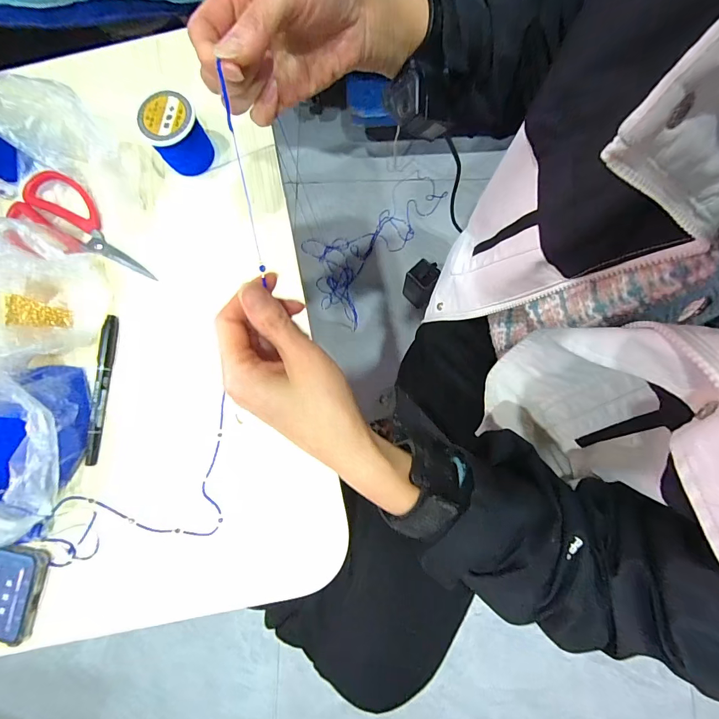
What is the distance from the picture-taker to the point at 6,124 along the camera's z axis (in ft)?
1.105

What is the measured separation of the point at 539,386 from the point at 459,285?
137 millimetres

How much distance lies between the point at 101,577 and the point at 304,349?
30.4 centimetres

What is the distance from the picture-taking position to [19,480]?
0.945ft

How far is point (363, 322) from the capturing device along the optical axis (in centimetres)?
87.0

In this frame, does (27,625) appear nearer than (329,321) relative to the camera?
Yes

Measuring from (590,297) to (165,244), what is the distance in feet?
1.270

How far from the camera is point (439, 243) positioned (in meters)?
0.875

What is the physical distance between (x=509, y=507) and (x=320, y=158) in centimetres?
92.3

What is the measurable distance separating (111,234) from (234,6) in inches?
10.00

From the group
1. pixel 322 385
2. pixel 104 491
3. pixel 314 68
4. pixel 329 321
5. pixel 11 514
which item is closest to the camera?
pixel 322 385

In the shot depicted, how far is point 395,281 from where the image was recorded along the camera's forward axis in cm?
88.1

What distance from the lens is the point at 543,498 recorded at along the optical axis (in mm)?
251

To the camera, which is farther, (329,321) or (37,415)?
(329,321)

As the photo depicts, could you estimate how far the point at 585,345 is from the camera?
227mm

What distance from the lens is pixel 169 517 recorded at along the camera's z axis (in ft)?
1.106

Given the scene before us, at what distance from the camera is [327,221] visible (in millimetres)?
903

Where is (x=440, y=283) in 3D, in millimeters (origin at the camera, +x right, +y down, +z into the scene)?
(98, -91, 451)

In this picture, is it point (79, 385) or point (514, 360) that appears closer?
point (514, 360)

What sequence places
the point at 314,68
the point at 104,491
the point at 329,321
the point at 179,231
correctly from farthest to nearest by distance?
the point at 329,321
the point at 179,231
the point at 104,491
the point at 314,68

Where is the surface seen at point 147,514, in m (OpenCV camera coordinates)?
(-0.191, 0.140, 0.338)

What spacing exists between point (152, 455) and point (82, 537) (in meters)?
0.092

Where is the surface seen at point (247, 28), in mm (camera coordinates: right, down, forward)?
(-60, -178, 202)
